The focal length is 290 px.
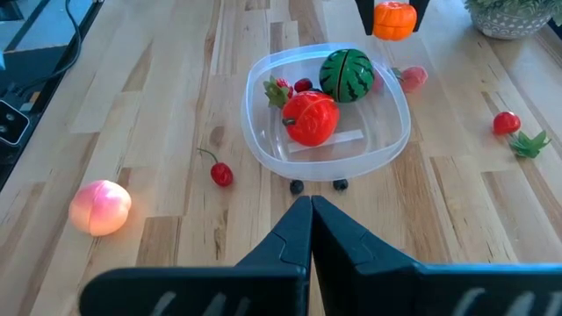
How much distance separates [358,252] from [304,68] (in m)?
0.371

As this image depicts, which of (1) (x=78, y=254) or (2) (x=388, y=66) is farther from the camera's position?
(2) (x=388, y=66)

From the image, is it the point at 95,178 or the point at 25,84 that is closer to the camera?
the point at 95,178

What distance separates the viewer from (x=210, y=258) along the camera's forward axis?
27.1cm

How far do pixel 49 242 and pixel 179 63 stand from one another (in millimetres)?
283

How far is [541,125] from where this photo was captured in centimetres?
32.9

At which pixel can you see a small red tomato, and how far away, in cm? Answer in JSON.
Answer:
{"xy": [506, 123], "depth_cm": 31.6}

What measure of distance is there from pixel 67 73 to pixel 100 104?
0.105 metres

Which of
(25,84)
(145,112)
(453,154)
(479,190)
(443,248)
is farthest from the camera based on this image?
(25,84)

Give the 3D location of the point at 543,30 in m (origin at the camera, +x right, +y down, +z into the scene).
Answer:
(0.380, -0.191, 0.419)

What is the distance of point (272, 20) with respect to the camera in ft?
1.566

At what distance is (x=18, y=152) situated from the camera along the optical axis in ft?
1.160

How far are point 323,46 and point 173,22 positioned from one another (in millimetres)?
271

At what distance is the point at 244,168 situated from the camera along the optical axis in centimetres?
32.3

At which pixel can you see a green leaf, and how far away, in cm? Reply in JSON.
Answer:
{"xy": [527, 141], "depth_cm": 31.1}

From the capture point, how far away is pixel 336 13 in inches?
18.73

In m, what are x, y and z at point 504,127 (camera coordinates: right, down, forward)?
(0.244, -0.035, 0.317)

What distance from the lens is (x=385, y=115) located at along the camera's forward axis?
0.351m

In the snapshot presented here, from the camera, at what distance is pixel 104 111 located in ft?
1.269
